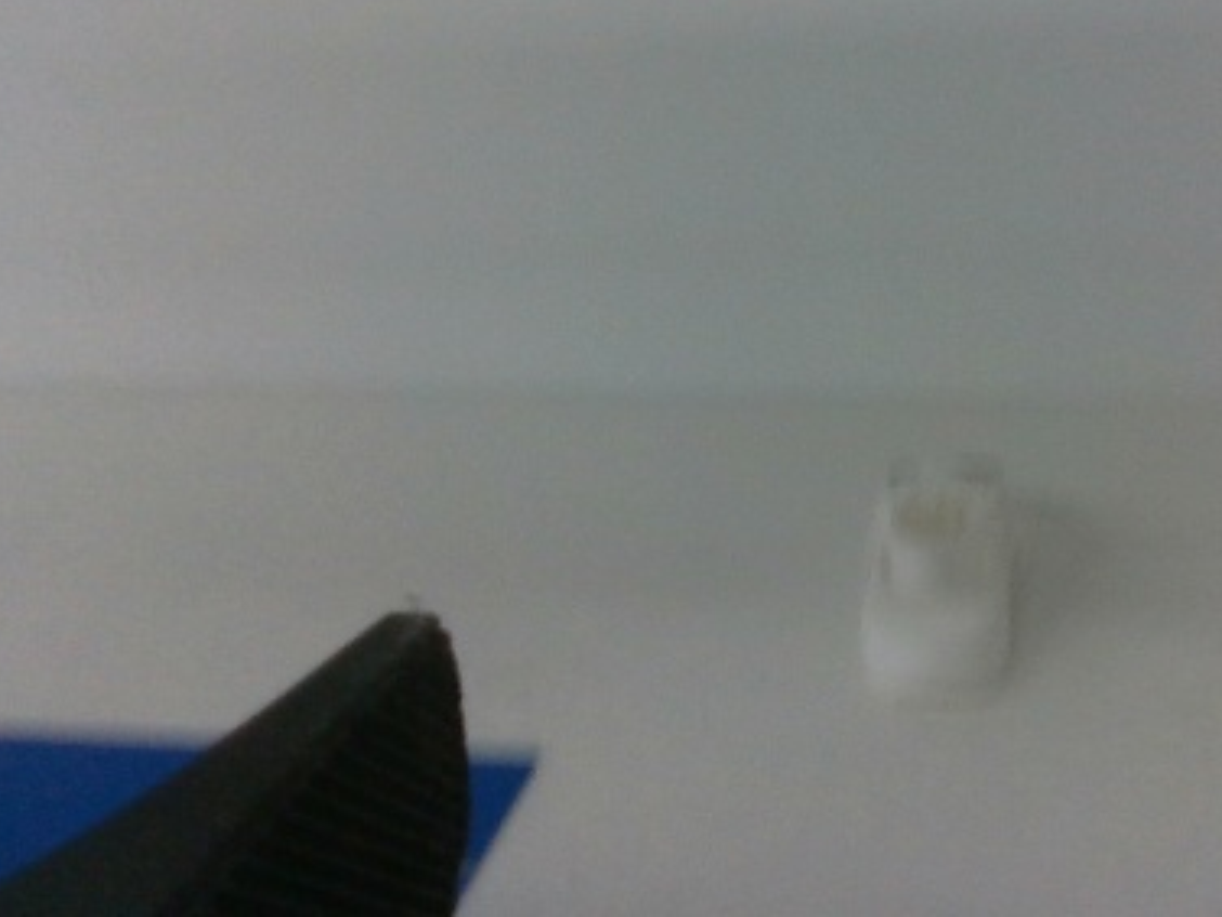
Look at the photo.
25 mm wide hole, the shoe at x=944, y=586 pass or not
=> No
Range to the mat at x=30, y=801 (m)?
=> 0.428
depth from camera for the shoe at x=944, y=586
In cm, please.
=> 47.9
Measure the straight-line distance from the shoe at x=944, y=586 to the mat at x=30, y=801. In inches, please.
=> 11.0
